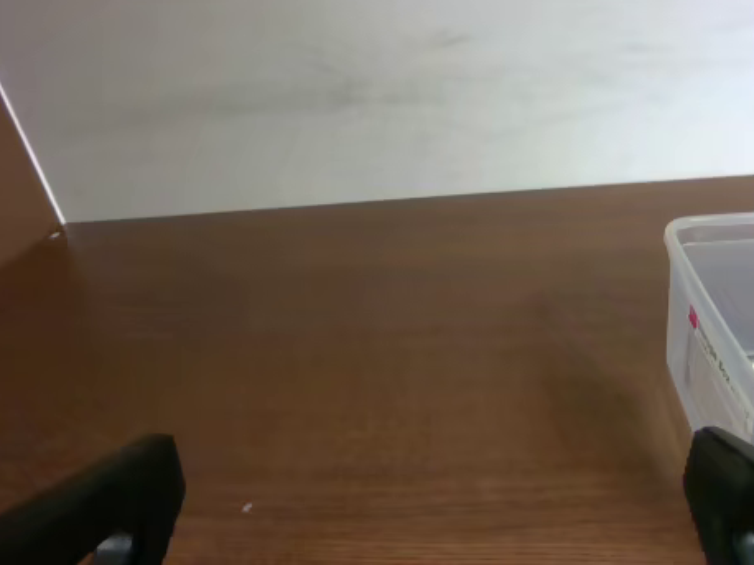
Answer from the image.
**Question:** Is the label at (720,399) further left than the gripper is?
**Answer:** No.

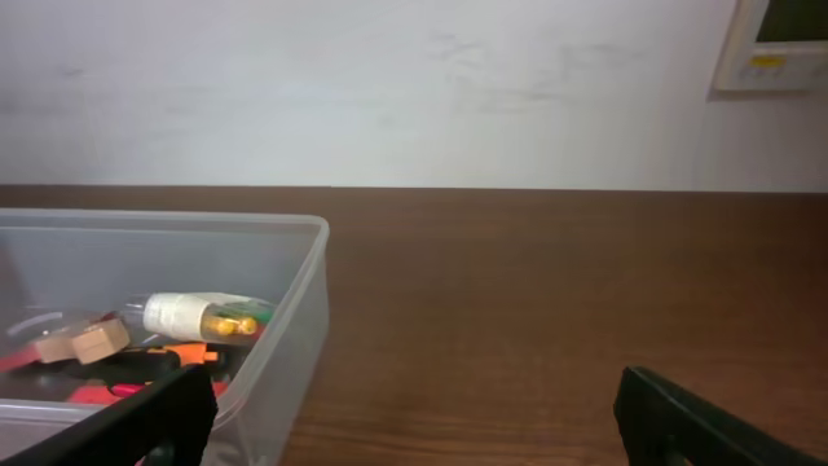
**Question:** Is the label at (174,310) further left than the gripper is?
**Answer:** Yes.

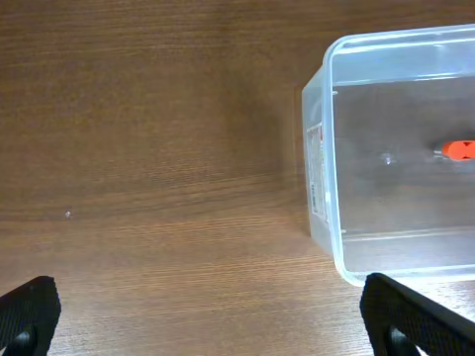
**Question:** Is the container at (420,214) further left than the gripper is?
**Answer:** No.

